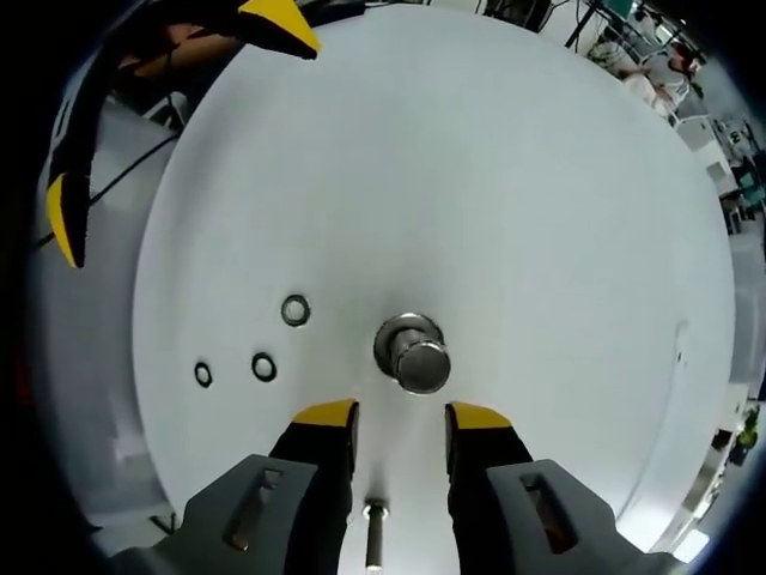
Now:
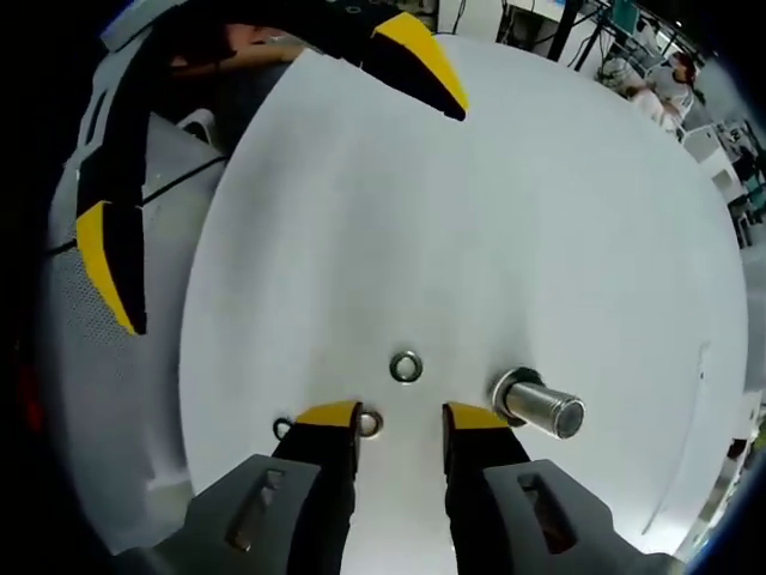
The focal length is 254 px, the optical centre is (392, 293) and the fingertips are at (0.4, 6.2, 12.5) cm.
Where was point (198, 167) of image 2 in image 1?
[154, 147]
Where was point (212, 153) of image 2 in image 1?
[166, 134]
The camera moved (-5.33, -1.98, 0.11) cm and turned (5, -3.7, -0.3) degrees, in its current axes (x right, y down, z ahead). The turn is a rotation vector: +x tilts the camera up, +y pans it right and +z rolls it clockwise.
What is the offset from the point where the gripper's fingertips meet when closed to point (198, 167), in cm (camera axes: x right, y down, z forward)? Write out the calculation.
In image 1: (154, 147)
Lens distortion: too large to triangulate
Estimated depth ≈ 15.9 cm
Right of the camera ≈ -17.7 cm
Down from the camera ≈ -11.5 cm
From the fingertips = (right, down, depth) − fingertips = (-17.7, -11.5, 15.9) − (0.4, 6.2, 12.5) = (-18.1, -17.7, 3.4) cm
Between the fingers? no
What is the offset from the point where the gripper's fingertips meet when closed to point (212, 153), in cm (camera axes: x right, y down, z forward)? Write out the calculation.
In image 1: (166, 134)
Lens distortion: too large to triangulate
Estimated depth ≈ 17.1 cm
Right of the camera ≈ -17.3 cm
Down from the camera ≈ -13.4 cm
From the fingertips = (right, down, depth) − fingertips = (-17.3, -13.4, 17.1) − (0.4, 6.2, 12.5) = (-17.7, -19.6, 4.6) cm
Between the fingers? no
